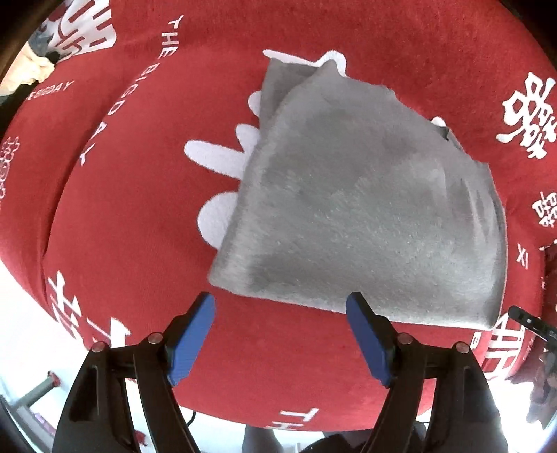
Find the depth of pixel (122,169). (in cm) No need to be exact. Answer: about 17 cm
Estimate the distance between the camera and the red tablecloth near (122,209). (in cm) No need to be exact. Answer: about 17 cm
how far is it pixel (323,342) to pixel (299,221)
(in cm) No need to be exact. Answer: about 12 cm
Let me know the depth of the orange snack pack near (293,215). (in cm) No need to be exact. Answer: I'd need a view that shows the orange snack pack, and this one doesn't.
